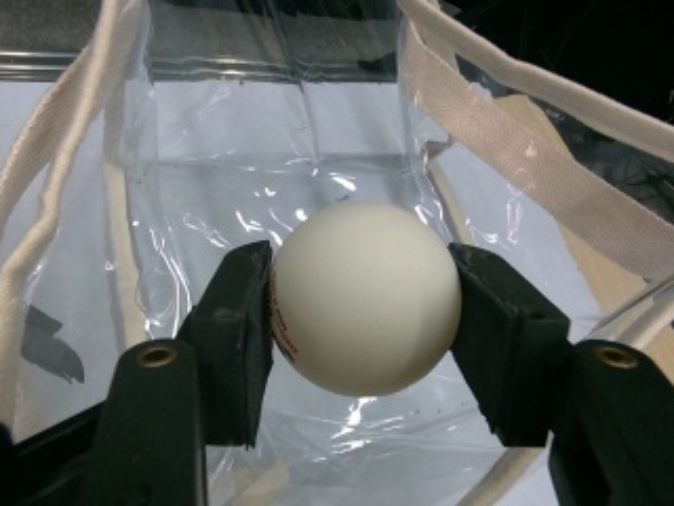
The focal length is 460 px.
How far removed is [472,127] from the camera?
23.7 centimetres

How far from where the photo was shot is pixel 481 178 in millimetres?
391

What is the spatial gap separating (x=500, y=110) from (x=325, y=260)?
0.18 meters

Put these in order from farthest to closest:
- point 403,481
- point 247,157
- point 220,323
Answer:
point 247,157, point 403,481, point 220,323

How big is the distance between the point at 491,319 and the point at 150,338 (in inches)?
8.61

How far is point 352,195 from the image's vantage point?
0.34 m

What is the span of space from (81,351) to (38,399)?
0.03m

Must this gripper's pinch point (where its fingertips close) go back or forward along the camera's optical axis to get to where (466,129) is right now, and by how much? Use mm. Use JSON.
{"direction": "forward", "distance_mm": 126}

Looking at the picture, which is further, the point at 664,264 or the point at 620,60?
the point at 620,60

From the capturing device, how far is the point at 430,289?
0.09m

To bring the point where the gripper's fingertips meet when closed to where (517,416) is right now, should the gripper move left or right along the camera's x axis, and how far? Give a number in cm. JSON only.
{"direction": "right", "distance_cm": 2.4}

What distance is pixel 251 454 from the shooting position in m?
0.24

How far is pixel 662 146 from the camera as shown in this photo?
15.7 centimetres

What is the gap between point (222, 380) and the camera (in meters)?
0.07

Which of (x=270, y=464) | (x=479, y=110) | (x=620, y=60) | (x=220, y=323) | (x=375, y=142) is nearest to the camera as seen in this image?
(x=220, y=323)

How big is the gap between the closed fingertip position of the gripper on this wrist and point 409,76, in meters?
0.15

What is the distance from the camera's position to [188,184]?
0.993ft

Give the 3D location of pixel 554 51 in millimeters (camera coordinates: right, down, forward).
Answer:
(611, -565, 1297)

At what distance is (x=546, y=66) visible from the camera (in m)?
1.34

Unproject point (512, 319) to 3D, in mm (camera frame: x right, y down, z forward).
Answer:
(27, 10, 72)

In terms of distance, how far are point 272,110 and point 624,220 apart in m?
0.25

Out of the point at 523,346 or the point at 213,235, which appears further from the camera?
the point at 213,235

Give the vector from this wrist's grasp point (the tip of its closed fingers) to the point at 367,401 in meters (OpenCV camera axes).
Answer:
(0.013, 0.083, 0.164)

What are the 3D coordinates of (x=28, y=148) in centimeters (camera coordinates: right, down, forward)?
(-8.1, -2.7, 11.6)

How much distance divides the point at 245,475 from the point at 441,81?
0.690ft

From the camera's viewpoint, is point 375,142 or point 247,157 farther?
point 375,142

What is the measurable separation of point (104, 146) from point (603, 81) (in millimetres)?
1427
